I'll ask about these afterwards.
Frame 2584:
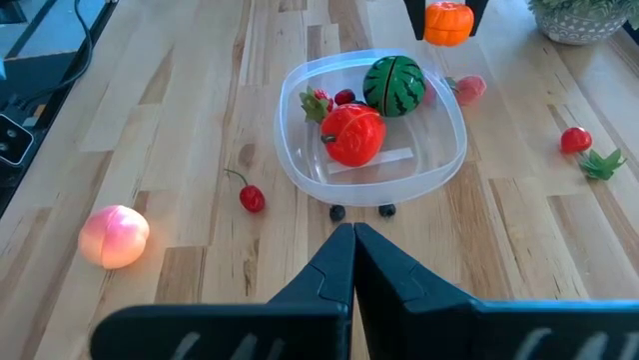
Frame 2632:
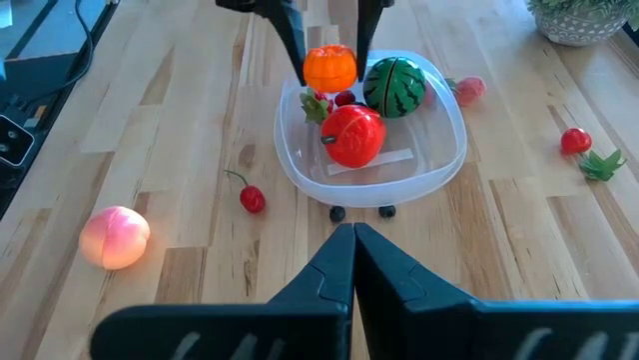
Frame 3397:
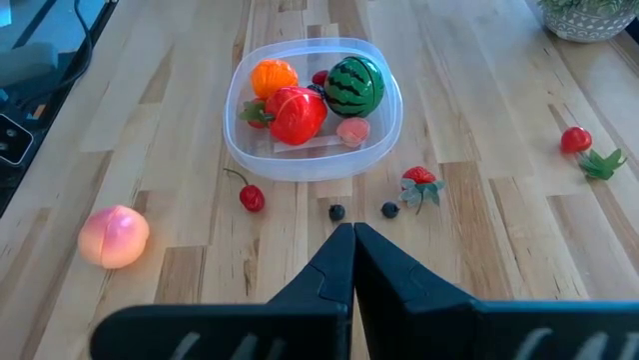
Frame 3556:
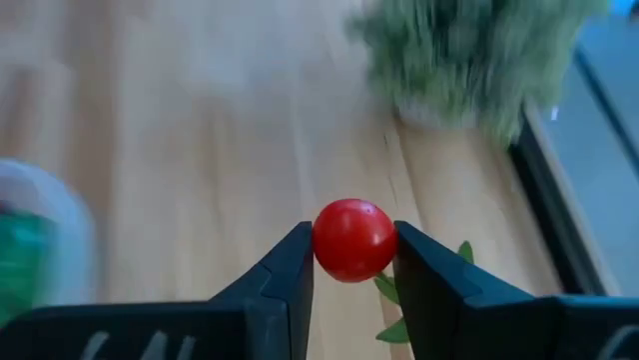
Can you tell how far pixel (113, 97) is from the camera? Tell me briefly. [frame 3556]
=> Seen from the camera, pixel (113, 97) lies at a depth of 260 mm.
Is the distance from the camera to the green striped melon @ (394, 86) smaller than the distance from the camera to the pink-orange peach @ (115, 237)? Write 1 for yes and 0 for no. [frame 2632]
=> 0
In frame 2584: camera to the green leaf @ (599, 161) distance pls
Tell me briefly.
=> Looking through the camera, the green leaf @ (599, 161) is about 311 mm away.
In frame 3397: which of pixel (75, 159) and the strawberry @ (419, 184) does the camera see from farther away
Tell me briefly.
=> Between pixel (75, 159) and the strawberry @ (419, 184), the one lying at greater depth is pixel (75, 159).
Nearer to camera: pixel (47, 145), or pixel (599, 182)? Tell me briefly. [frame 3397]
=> Weighing pixel (47, 145) against pixel (599, 182) for camera distance, the nearer is pixel (599, 182).
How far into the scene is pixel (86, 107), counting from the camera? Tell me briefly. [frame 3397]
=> The estimated depth of pixel (86, 107) from the camera is 401 mm.
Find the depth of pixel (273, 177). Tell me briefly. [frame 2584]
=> From where the picture was taken, pixel (273, 177) is about 333 mm away.
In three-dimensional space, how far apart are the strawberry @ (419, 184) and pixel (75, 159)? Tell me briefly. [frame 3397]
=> The direct distance between the strawberry @ (419, 184) and pixel (75, 159) works out to 373 mm.
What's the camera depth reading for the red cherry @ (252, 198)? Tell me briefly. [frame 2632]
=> The red cherry @ (252, 198) is at a depth of 305 mm.
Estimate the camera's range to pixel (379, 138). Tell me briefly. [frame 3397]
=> Looking through the camera, pixel (379, 138) is about 341 mm away.
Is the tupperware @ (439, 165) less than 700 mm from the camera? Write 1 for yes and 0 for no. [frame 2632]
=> 1
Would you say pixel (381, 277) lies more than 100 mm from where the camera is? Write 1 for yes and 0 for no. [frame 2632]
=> 0
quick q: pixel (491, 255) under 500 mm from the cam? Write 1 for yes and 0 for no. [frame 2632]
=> 1
